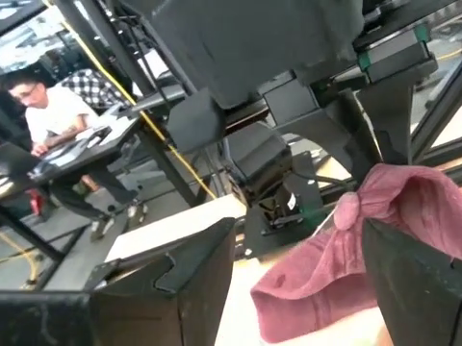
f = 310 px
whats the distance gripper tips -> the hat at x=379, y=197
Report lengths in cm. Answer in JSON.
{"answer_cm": 5.6}
